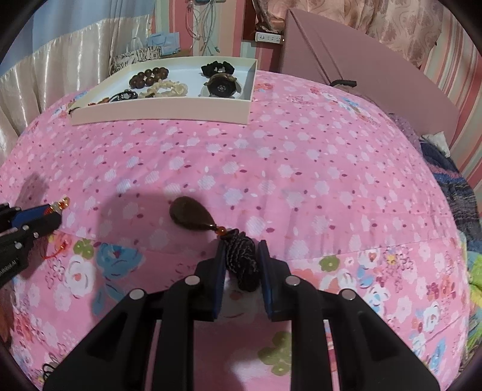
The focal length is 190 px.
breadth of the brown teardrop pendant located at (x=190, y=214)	2.2 centimetres
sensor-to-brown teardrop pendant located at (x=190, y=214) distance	13.6 centimetres
